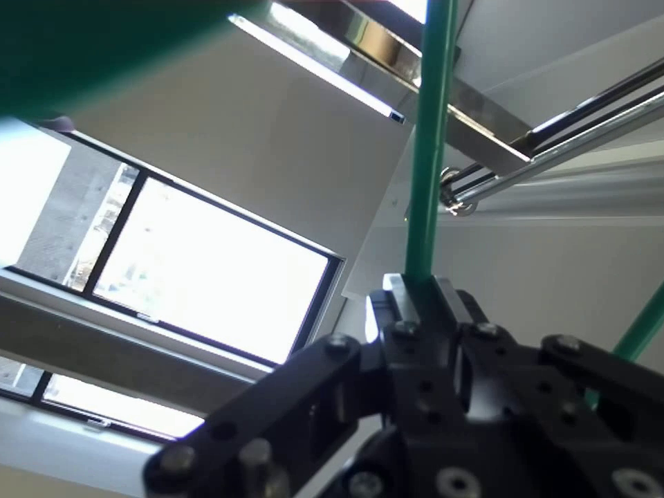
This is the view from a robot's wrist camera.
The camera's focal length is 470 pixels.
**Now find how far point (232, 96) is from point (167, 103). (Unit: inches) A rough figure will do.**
Straight line: 18 in.

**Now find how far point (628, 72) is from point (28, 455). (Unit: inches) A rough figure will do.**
Straight line: 130 in.

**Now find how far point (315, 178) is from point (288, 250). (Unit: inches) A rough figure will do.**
Straight line: 24 in.

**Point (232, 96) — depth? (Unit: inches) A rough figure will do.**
It's 134 in away.

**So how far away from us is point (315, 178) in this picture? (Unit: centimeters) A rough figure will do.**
Maybe 361 cm.

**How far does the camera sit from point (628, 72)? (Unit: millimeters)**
It's about 1399 mm away.

